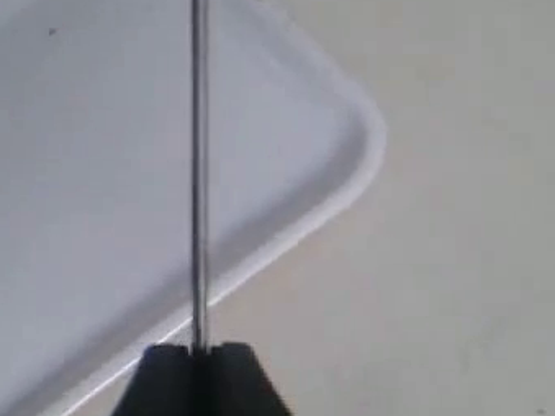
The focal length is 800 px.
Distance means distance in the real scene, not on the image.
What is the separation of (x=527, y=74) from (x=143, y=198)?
0.480 feet

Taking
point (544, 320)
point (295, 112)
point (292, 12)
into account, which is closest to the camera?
point (544, 320)

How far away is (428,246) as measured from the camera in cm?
27.6

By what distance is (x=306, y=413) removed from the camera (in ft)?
0.846

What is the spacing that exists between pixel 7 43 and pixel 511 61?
0.210 m

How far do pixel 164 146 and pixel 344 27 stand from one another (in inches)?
3.38

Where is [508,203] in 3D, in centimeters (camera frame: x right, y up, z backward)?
(7.6, 0.2, -27.8)

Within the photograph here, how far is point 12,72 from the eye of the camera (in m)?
0.341

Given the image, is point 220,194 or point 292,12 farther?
point 292,12

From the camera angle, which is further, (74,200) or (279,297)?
(74,200)

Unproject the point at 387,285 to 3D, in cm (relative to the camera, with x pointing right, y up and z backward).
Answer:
(3.6, -2.5, -27.2)

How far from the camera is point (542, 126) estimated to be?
0.949 feet

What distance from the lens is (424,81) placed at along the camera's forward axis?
1.001 feet

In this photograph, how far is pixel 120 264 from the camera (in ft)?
0.953

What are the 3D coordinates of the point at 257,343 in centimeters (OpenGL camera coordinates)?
(-0.7, -4.5, -27.1)

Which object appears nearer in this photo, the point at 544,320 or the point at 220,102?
the point at 544,320

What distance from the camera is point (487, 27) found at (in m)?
0.312

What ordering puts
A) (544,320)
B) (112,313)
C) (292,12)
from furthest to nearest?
(292,12)
(112,313)
(544,320)

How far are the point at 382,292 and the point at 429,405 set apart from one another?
38 millimetres

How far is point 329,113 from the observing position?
30.2cm

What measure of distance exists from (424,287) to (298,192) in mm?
55

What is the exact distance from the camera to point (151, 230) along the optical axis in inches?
11.60

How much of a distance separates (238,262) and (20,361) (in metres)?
0.085
